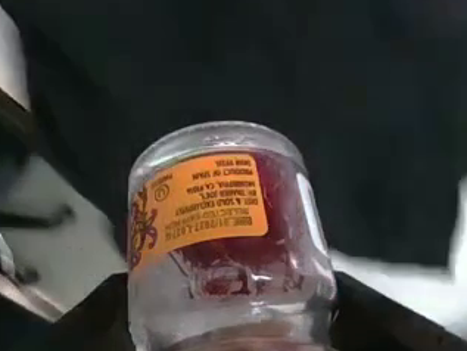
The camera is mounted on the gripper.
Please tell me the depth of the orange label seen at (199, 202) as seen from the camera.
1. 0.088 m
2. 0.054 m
1

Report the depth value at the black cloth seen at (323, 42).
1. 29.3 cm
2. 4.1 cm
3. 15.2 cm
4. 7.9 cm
3

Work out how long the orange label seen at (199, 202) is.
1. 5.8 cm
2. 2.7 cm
2

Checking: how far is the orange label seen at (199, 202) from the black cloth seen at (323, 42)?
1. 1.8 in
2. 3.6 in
2

